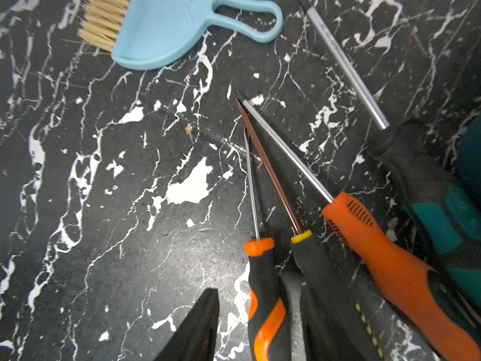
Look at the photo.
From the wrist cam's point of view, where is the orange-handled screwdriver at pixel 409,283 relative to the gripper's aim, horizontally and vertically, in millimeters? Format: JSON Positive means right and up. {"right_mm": 74, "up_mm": 1}
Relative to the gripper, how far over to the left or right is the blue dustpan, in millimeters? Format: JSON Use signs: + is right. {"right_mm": -79}
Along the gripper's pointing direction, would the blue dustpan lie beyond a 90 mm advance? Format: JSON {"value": true}
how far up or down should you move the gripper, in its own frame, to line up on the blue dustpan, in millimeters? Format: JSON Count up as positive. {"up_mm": 119}
